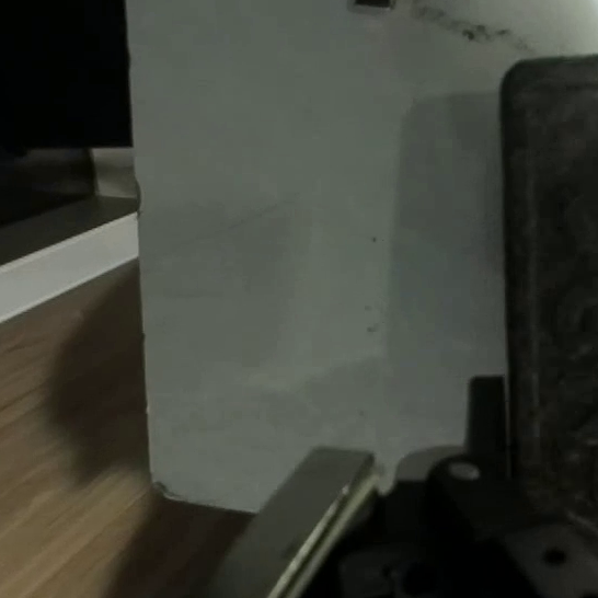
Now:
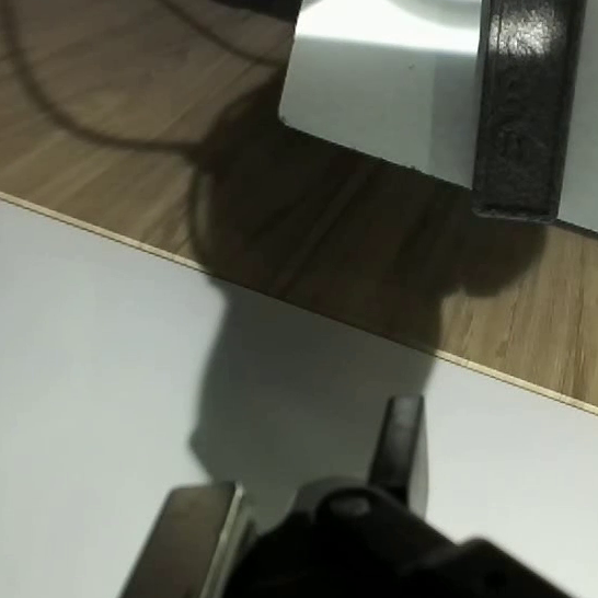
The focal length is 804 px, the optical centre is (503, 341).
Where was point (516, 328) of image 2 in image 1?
out of view
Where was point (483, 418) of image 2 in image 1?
out of view
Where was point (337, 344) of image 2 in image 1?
out of view
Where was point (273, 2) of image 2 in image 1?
hidden
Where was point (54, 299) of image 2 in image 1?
out of view
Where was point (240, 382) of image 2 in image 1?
out of view
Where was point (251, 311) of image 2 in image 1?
out of view
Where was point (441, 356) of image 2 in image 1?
out of view
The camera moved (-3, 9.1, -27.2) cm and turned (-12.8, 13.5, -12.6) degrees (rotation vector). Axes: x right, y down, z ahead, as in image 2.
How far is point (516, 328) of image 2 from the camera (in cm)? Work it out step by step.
Same point in image 1: out of view, so can't triangulate
Estimated depth ≈ 70.3 cm
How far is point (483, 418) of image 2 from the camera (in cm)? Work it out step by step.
Same point in image 1: out of view, so can't triangulate
Estimated depth ≈ 59.2 cm
